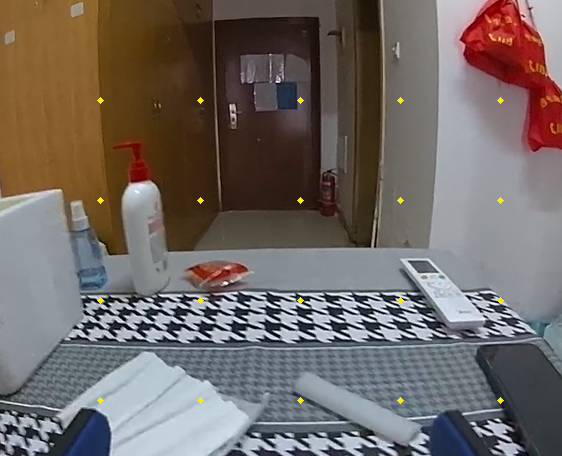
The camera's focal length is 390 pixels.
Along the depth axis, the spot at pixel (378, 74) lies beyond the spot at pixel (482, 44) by 1.52 metres.
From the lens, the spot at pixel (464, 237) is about 1.40 metres away.
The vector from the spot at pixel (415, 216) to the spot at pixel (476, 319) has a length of 1.25 metres.
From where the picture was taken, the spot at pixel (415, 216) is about 1.57 metres away.
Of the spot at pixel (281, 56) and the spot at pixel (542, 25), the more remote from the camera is the spot at pixel (281, 56).
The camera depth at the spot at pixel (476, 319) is 0.38 metres.
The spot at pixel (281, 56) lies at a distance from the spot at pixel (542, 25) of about 2.86 metres.
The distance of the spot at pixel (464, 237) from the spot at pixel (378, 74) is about 1.68 metres.
